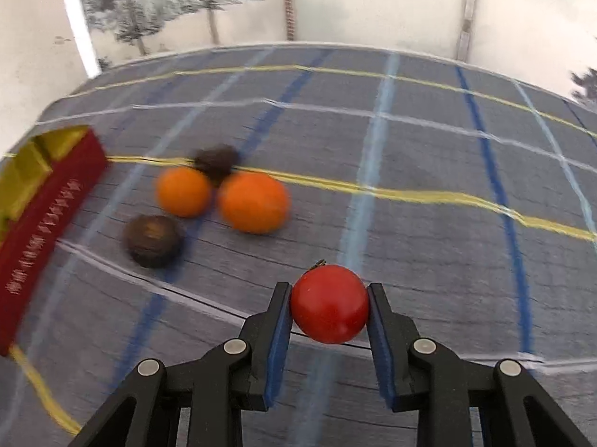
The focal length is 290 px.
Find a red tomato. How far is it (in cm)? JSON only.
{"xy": [328, 298], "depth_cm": 9.8}
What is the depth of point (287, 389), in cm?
11.9
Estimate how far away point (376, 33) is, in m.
0.677
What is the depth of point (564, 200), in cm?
19.4
